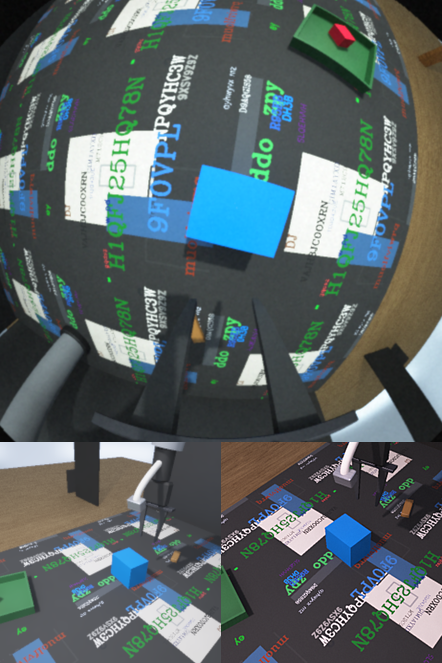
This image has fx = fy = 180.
closer to camera (the block near (238, 211) vs point (175, 115)) - The block near (238, 211).
closer to camera (point (103, 389) vs point (107, 185)) - Point (107, 185).
closer to camera (point (126, 359) vs point (179, 78)) - Point (179, 78).
closer to camera (point (93, 328) vs point (117, 220)) - Point (117, 220).
Distance (point (103, 389), the block near (238, 211)) - 0.578 metres.
